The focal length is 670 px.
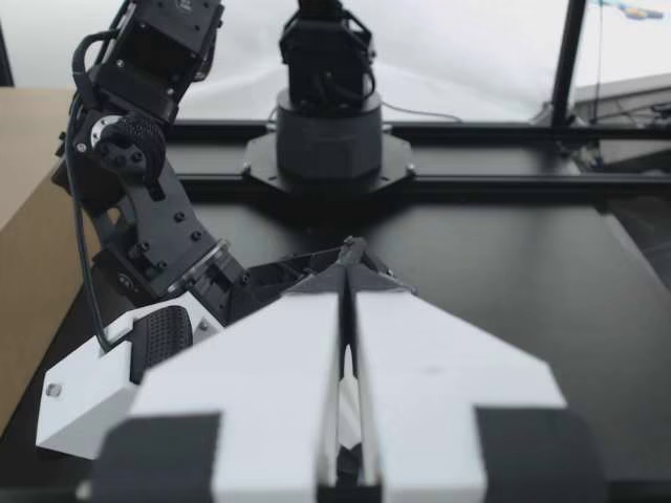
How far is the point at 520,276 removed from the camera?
62.7 centimetres

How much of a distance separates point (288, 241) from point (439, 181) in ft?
0.651

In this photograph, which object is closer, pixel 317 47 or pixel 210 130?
pixel 317 47

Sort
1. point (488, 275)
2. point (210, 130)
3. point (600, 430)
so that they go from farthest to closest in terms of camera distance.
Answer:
point (210, 130) > point (488, 275) > point (600, 430)

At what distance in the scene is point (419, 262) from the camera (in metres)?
0.644

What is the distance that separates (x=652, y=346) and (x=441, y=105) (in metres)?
0.532

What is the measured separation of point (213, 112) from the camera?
955mm

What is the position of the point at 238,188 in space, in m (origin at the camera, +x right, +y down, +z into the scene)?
(-0.133, -0.067, 0.755)

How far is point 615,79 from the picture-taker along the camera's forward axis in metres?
1.090

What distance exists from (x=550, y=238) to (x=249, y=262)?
0.306 m

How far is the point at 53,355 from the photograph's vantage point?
0.523 meters

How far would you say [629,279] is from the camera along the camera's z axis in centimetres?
62.7

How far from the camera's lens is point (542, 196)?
0.760m

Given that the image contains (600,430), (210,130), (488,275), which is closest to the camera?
(600,430)

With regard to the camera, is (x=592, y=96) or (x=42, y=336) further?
(x=592, y=96)

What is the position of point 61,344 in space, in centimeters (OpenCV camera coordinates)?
(-23.6, 7.7, 53.4)

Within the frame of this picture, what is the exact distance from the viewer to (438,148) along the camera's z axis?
2.843 ft

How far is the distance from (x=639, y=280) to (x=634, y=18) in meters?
0.982

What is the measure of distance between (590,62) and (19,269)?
97.3cm

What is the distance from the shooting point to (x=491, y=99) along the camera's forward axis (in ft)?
3.217

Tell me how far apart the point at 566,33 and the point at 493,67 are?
0.417 ft

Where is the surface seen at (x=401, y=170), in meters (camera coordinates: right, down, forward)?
(0.051, -0.088, 0.761)

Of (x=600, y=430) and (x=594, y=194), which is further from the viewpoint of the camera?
(x=594, y=194)
